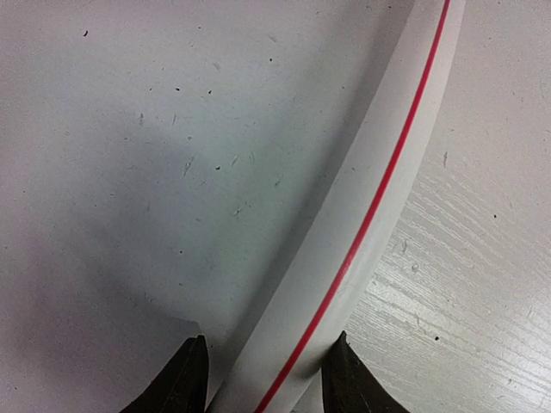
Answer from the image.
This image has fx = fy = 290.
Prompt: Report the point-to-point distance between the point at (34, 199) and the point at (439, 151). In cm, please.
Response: They're about 18.4 cm apart.

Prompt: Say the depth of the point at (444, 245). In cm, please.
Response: 10.3 cm.

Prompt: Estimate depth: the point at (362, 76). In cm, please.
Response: 11.4 cm from the camera.

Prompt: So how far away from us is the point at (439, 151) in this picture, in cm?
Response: 10.9 cm, roughly.

